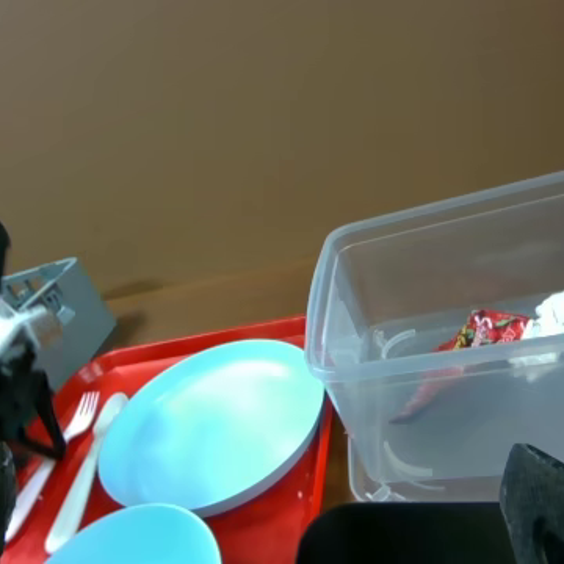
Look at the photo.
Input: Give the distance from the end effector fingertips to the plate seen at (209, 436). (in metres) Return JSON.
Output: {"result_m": 0.314}
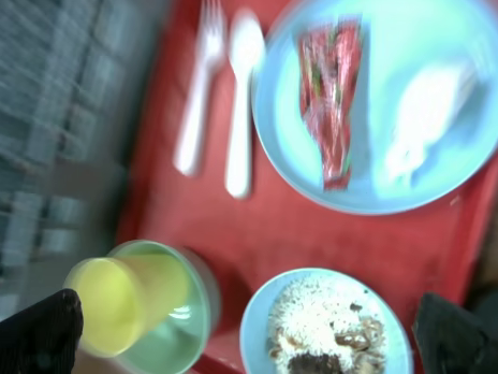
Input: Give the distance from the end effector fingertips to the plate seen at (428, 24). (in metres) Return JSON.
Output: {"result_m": 0.261}
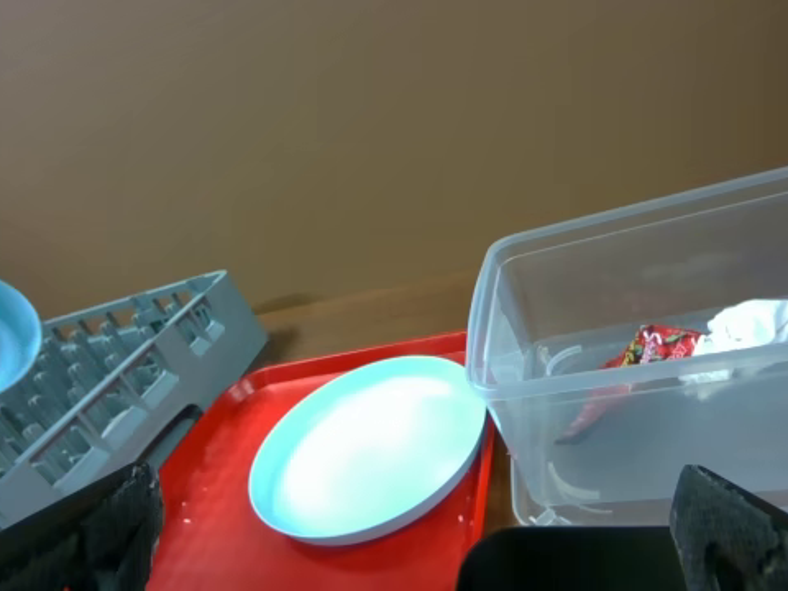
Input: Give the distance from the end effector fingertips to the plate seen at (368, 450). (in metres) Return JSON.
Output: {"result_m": 0.318}
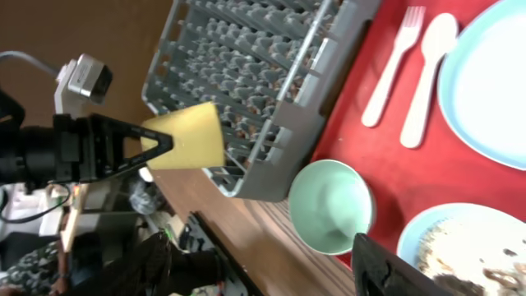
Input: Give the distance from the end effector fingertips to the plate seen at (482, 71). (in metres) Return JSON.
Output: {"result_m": 0.325}
